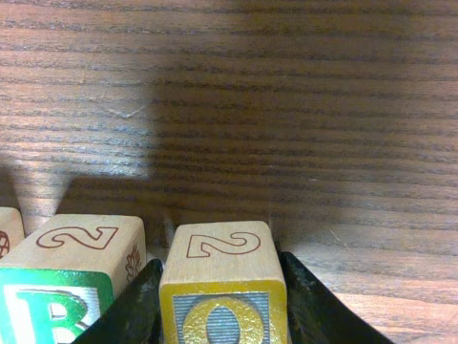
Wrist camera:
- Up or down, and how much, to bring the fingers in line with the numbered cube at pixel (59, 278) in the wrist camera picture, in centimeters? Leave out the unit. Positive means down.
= -1.8
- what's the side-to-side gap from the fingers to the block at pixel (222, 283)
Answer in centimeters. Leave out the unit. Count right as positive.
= 0.2
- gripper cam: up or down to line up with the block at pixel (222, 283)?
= up
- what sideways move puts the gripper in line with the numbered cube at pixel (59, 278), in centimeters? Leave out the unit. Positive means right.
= -3.6
